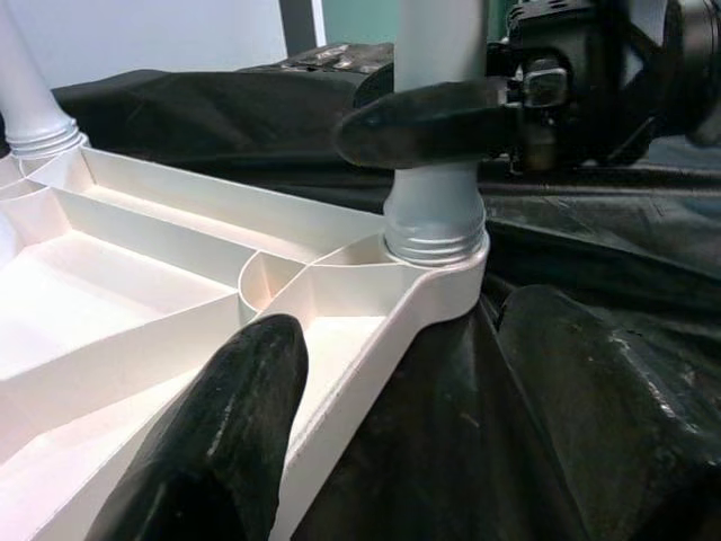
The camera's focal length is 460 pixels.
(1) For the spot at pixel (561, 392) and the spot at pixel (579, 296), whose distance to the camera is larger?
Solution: The spot at pixel (579, 296).
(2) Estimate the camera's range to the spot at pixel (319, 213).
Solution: 257 mm.
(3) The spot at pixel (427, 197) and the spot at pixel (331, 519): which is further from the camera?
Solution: The spot at pixel (427, 197).
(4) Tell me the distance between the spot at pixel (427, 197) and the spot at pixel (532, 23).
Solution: 79 mm.
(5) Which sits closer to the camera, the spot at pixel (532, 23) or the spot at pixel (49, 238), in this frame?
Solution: The spot at pixel (532, 23).
